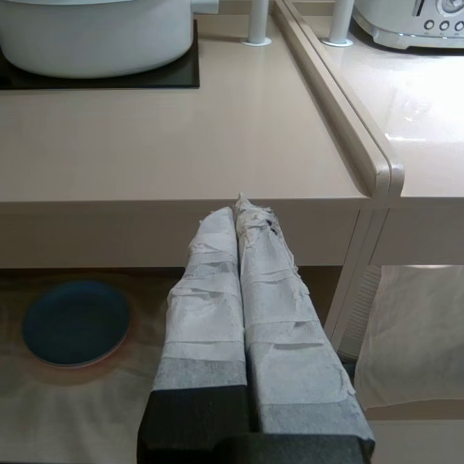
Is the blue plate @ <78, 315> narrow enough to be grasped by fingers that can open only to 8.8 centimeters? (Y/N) N.
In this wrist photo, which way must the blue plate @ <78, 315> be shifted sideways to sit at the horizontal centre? Right.
